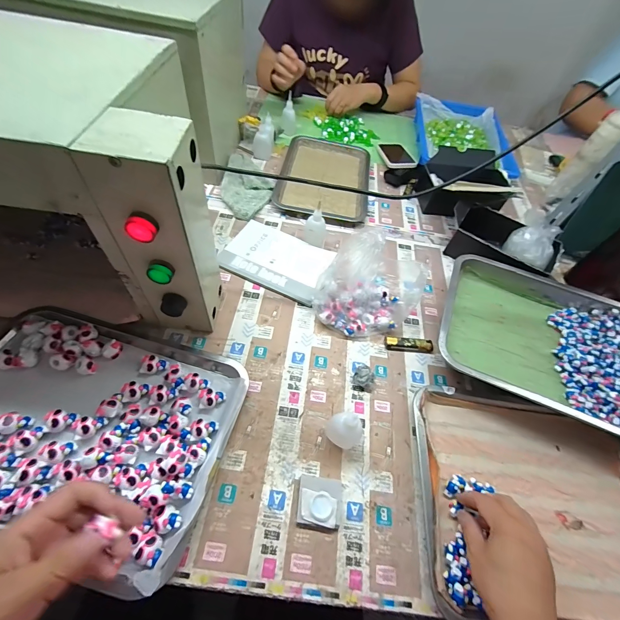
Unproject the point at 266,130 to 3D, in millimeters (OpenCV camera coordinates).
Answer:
(-104, -429, 733)

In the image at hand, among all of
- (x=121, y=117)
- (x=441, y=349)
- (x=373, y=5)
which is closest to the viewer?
(x=121, y=117)

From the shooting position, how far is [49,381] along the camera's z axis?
0.40 meters

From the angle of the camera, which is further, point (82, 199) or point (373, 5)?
point (373, 5)

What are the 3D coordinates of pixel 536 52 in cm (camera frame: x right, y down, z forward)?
(130.4, -148.4, 177.1)

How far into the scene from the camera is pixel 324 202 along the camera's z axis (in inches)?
27.11

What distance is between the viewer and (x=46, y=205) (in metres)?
0.30

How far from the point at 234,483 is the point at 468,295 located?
1.620 ft

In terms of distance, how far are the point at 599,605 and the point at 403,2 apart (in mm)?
1191

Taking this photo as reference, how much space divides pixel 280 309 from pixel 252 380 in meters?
0.13

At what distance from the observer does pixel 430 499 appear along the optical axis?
37.0cm

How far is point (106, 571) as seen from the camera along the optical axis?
242 mm

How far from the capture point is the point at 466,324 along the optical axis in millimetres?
533

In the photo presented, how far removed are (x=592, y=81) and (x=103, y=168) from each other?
1.35 meters

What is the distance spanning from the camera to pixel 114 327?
45.8 centimetres

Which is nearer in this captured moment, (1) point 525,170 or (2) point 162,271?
(2) point 162,271

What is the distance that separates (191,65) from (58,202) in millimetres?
369

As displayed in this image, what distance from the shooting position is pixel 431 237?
2.198 ft

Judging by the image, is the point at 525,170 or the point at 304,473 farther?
the point at 525,170

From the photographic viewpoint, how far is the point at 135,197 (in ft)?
0.96

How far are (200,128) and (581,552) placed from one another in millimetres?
857

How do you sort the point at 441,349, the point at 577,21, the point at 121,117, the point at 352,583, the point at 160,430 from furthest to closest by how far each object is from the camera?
the point at 577,21
the point at 441,349
the point at 160,430
the point at 352,583
the point at 121,117

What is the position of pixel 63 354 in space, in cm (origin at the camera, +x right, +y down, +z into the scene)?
(-33.3, 6.0, 41.5)
